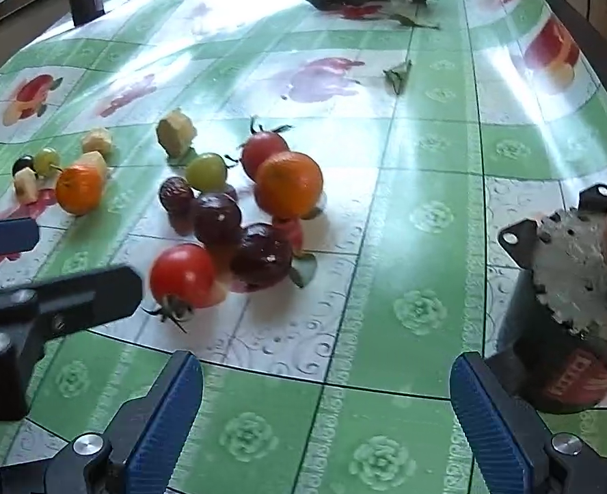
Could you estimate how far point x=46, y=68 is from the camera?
Looking through the camera, point x=46, y=68 is about 18.7 inches away.

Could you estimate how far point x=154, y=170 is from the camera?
Looking through the camera, point x=154, y=170 is about 11.5 inches away.

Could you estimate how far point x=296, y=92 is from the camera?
Looking through the camera, point x=296, y=92 is about 13.2 inches away.

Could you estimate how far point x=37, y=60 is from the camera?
Looking through the camera, point x=37, y=60 is about 19.3 inches away.

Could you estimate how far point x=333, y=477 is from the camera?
Looking through the camera, point x=333, y=477 is about 5.3 inches away.

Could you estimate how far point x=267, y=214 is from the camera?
Looking through the camera, point x=267, y=214 is about 8.8 inches away.

